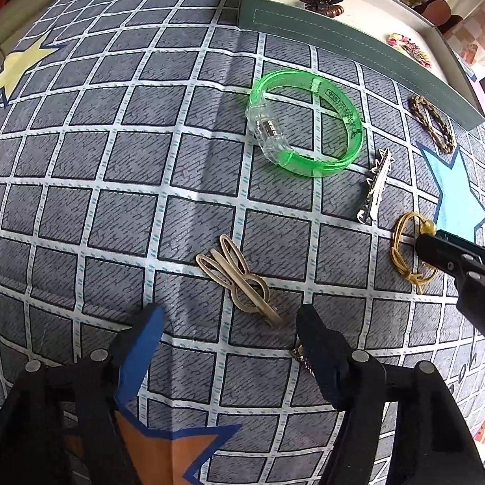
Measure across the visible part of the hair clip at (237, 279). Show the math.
Actual size ≈ 5.2 cm
Edges: (211, 248), (277, 327)
Size in the image = sqrt((277 - 211)^2 + (327 - 248)^2) = 103 px
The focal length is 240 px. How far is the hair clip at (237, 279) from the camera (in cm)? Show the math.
Distance from the camera = focal length * actual size / size in the image = 240 * 5.2 / 103 = 12.1 cm
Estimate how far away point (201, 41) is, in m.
0.13
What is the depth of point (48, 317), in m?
0.11
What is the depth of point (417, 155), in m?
0.14
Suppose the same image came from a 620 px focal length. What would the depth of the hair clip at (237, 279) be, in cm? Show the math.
Distance from the camera = focal length * actual size / size in the image = 620 * 5.2 / 103 = 31.3 cm
